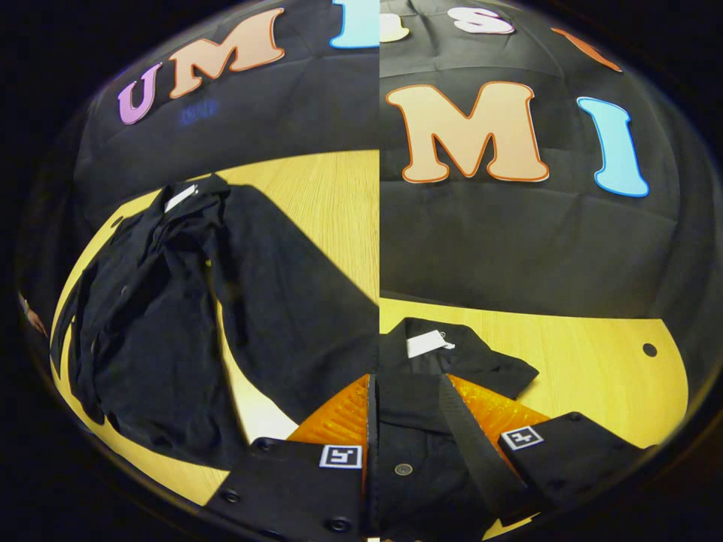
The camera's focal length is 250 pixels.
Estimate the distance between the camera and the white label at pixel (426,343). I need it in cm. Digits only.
44.6
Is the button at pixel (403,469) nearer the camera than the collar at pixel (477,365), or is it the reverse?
button
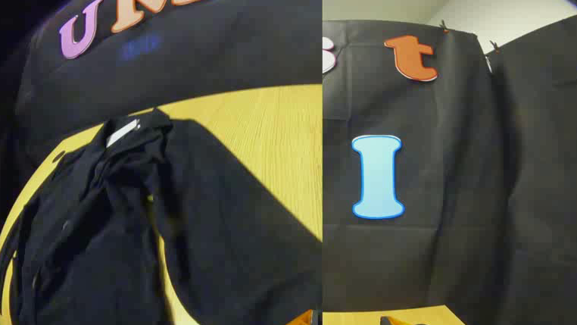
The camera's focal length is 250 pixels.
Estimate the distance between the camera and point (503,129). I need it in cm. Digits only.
66.9
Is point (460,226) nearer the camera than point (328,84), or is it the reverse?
point (460,226)
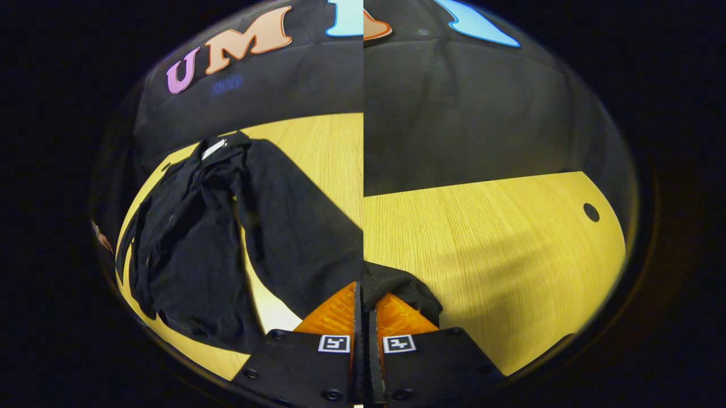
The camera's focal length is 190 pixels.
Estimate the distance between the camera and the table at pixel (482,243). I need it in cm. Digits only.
20.0
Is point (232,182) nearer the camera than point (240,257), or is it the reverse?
point (240,257)
